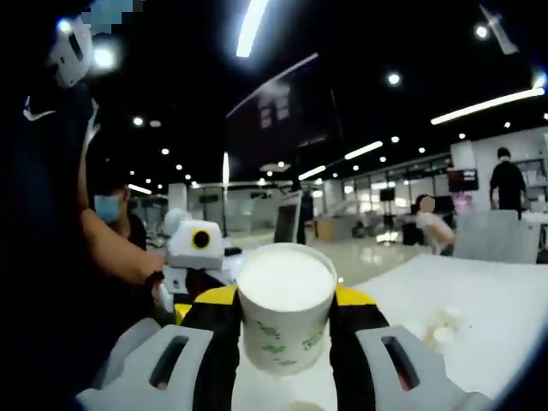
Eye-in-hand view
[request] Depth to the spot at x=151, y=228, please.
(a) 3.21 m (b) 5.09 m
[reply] b
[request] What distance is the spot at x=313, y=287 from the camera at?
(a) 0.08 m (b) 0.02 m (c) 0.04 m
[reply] a
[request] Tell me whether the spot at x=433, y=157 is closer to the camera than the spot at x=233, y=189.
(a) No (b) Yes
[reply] b
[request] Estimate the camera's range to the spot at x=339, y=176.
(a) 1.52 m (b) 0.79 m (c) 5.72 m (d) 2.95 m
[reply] c
